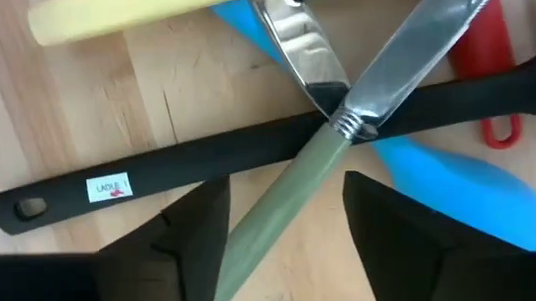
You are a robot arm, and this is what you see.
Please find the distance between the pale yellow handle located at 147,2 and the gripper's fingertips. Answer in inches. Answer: It's 3.6 in.
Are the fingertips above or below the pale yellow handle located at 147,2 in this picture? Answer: In the picture, the fingertips are below the pale yellow handle located at 147,2.
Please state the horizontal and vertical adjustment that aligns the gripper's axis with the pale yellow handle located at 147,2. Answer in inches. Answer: Move the gripper 2.2 in left and 2.3 in up.
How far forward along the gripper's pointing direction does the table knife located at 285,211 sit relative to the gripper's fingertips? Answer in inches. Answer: I'd say 0.4 in.
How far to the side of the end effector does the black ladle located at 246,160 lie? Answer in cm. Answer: It's 1.8 cm left.
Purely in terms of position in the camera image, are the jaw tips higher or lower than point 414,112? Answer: In the camera image, the jaw tips appear lower than point 414,112.
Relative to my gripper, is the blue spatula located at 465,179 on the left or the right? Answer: The blue spatula located at 465,179? right.
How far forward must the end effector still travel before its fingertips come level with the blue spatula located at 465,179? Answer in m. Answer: Around 0.030 m forward.
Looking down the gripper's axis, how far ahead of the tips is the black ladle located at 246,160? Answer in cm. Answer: About 3.9 cm, forward only.
